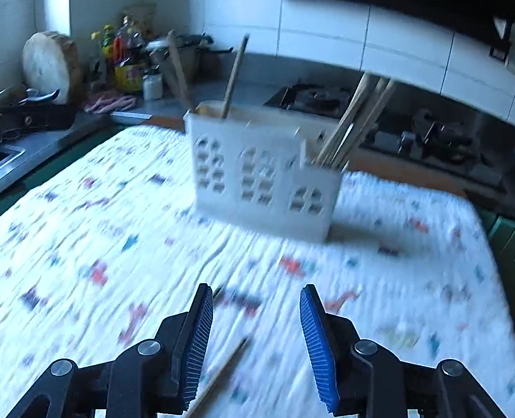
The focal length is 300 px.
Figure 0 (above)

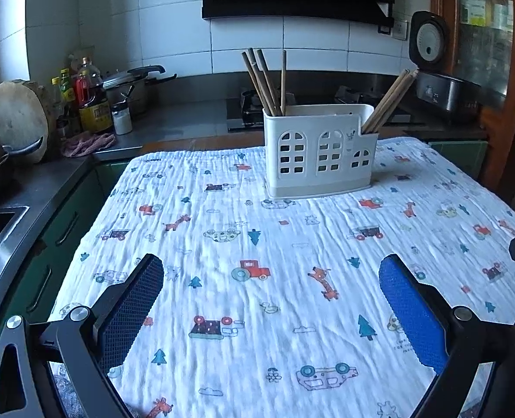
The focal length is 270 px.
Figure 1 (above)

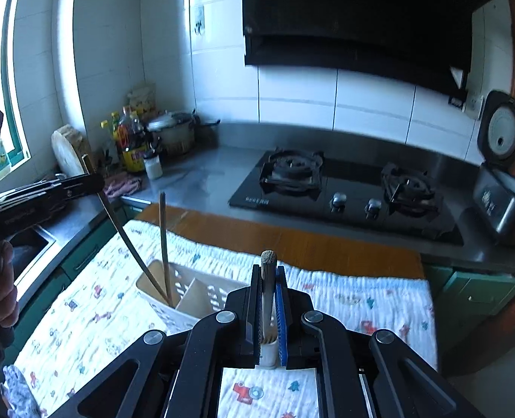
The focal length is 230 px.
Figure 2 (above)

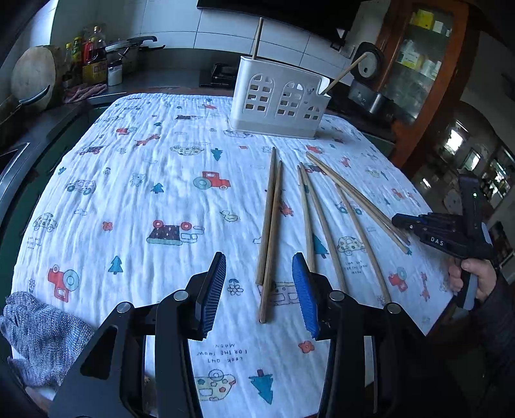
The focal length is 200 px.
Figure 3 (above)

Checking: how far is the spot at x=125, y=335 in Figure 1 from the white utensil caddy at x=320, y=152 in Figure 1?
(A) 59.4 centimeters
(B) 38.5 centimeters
B
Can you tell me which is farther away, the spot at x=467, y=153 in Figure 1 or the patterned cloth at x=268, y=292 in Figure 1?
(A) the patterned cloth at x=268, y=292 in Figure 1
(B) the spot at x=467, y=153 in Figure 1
B
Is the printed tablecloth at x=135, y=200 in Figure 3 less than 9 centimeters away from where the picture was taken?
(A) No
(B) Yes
A
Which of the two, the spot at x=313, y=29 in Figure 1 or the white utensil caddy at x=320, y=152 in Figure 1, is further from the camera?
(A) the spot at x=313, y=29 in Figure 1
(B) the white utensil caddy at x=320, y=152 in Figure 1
A
